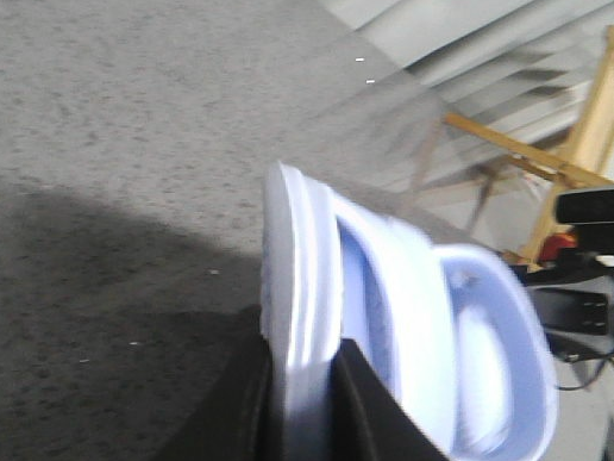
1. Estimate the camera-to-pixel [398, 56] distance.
0.800 m
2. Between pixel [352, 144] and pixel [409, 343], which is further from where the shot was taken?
pixel [352, 144]
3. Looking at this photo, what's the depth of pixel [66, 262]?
0.225 m
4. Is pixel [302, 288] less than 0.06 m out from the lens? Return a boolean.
false
